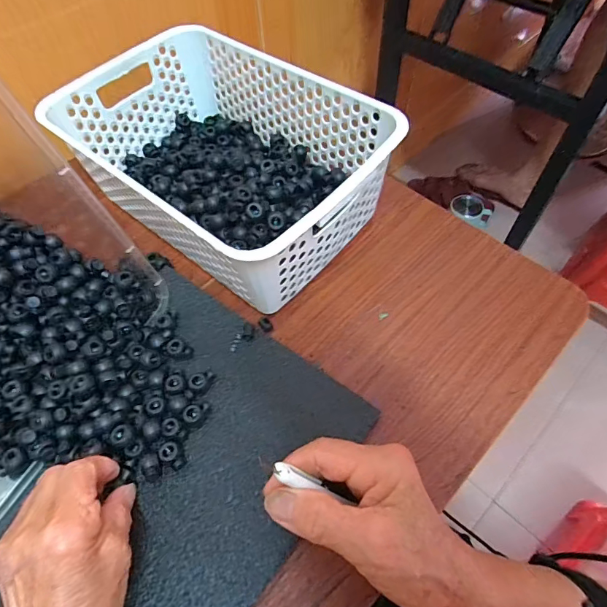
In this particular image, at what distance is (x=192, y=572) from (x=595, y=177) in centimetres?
134.2

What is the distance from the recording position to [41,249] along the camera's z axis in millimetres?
367

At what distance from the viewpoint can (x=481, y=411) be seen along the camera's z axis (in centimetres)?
34.3

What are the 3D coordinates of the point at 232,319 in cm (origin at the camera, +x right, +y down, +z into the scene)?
(-6.6, 1.5, 38.7)

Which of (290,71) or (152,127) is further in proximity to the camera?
(152,127)

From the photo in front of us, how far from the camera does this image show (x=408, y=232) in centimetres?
43.7

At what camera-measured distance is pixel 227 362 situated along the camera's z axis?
36.5cm

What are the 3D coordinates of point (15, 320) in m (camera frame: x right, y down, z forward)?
(-0.238, 0.014, 0.347)

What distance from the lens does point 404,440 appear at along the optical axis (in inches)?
13.22

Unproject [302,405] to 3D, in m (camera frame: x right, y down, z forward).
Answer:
(-0.001, 0.083, 0.343)

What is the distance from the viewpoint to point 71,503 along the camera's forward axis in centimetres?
23.7

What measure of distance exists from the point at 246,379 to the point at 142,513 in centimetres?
12.4

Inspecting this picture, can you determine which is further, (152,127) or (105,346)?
(152,127)

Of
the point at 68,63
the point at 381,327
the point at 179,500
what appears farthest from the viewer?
the point at 68,63

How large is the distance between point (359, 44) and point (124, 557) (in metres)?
0.847

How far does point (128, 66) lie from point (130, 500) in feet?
1.384

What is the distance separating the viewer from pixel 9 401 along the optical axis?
33.0 cm

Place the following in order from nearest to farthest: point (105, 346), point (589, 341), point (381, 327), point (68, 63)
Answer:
point (105, 346)
point (381, 327)
point (68, 63)
point (589, 341)

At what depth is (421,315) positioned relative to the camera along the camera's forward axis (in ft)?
1.284

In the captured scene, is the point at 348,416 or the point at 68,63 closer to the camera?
the point at 348,416

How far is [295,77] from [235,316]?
0.242 metres

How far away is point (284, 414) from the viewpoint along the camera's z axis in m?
0.340

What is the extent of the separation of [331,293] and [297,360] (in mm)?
81
